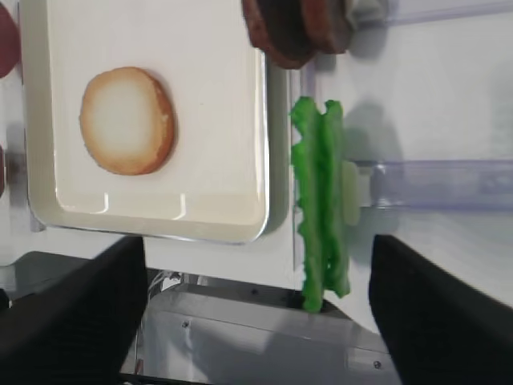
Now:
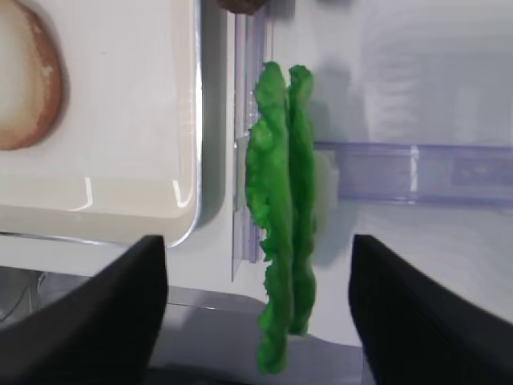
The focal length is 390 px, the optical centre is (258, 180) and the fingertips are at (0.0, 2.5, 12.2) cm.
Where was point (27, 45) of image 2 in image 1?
[152, 101]
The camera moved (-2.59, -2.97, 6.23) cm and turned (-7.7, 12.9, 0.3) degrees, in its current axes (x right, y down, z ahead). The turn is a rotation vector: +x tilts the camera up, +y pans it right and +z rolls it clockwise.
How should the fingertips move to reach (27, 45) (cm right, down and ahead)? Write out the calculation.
In image 1: (152, 101)
Lens distortion: small, but the shift is too small to rely on once the turn is undone
Estimated depth ≈ 22.6 cm
Right of the camera ≈ -13.2 cm
Down from the camera ≈ -7.7 cm
Offset = (right, down, depth) − fingertips = (-13.2, -7.7, 22.6) − (0.0, 2.5, 12.2) = (-13.2, -10.2, 10.4) cm
Between the fingers? no
